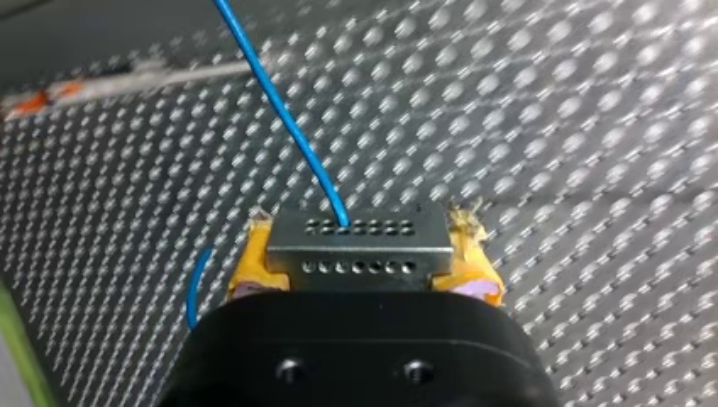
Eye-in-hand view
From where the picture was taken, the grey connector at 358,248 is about 12.1 cm away.
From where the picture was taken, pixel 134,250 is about 44.4 cm away.
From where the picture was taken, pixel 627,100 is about 27.8 cm away.
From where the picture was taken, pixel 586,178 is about 29.9 cm away.
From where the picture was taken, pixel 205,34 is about 34.9 cm away.
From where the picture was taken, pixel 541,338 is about 34.3 cm away.
